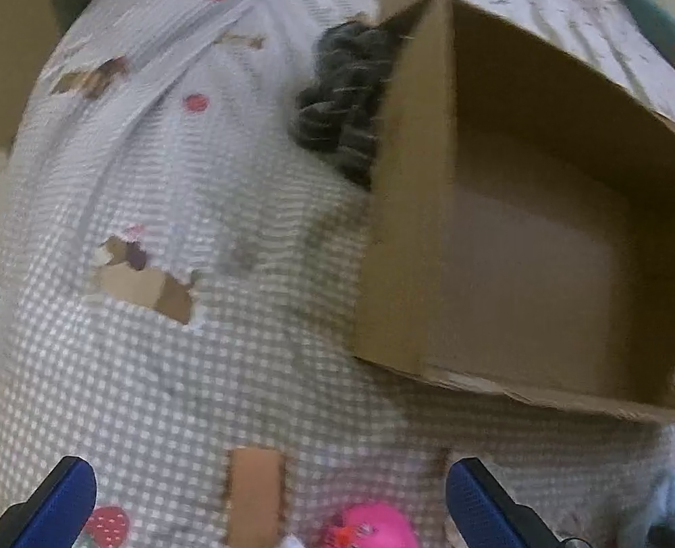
the spot at pixel (103, 401) depth estimate: 18 centimetres
the checked bedspread at (155, 391) depth estimate: 19 centimetres
